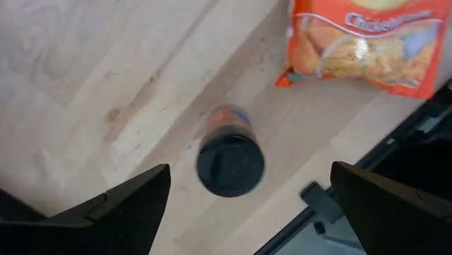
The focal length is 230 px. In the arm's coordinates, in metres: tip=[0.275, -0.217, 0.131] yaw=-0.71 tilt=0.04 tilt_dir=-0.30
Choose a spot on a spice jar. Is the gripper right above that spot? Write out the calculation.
Spice jar: at (229, 151)
Spot straight below the gripper: (242, 142)
Gap right in the picture ≈ -0.008 m
Gap up in the picture ≈ -0.004 m
Picture right, in the arm's axes = (cos(yaw), sin(yaw)) = (cos(-0.71), sin(-0.71)) = (0.758, -0.652)
Picture up, in the arm's axes = (-sin(yaw), cos(yaw)) = (0.652, 0.758)
Move = gap right * picture right + gap up * picture up = -0.008 * (0.758, -0.652) + (-0.004) * (0.652, 0.758) = (-0.009, 0.002) m
New position = tip + move = (0.275, -0.217) + (-0.009, 0.002) = (0.266, -0.215) m
Distance to move = sqrt((-0.009)^2 + 0.002^2) = 0.009 m
Lined up (within 0.02 m)? 0.009 < 0.02, so yes
